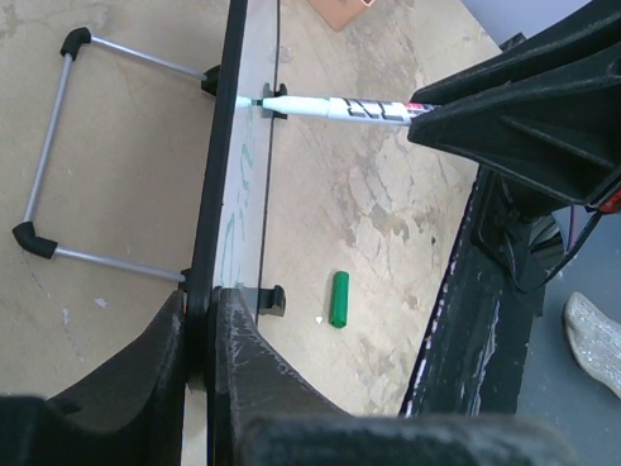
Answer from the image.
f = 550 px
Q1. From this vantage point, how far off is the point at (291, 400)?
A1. 81 millimetres or so.

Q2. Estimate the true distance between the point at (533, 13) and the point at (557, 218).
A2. 304 millimetres or so.

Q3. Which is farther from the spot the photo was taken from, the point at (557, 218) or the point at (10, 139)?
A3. The point at (557, 218) sits farther back.

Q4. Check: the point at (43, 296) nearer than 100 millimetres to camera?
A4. no

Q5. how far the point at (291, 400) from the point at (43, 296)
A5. About 245 millimetres apart.

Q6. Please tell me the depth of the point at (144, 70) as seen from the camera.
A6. 369 millimetres, roughly.

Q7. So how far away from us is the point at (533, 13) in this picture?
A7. That's 774 millimetres.

